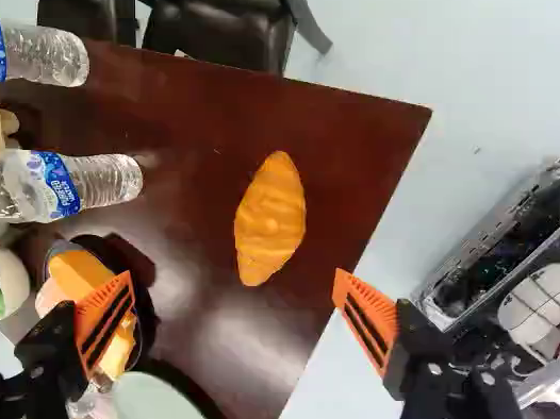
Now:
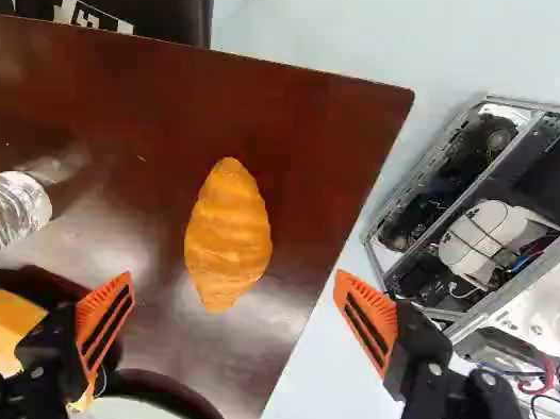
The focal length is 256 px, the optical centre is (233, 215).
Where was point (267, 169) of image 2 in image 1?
[310, 165]
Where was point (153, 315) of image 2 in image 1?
[195, 287]
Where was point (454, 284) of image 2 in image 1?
[517, 359]
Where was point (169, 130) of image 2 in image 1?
[241, 131]
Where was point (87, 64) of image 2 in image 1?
[195, 84]
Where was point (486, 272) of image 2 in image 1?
[550, 344]
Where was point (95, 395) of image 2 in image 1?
[126, 368]
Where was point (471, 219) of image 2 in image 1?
[535, 281]
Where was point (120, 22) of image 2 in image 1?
hidden
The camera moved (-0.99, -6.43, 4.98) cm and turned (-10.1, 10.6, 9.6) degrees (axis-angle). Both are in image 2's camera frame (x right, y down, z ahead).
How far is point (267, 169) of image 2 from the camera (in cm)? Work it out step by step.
Match in image 1: (310, 165)
Lens distortion: small
Corrected for the turn = (310, 165) rotated by (10.1, -10.6, -9.6) degrees = (250, 110)
Shift in y = 110 - 169 = -59 px
Pixels from centre = 110 - 215 = -105 px
Depth = (focal length * move down - pixels from centre * move ahead) / shift = (256 * (-6.43) - (-105) * 4.98) / (-59) = (-1646.08 - (-522.9)) / (-59) = -1123.18 / (-59) = 19.0 cm
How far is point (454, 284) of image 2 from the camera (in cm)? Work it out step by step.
Match in image 1: (517, 359)
Lens distortion: too large to triangulate
Depth by eye ≈ 65.1 cm
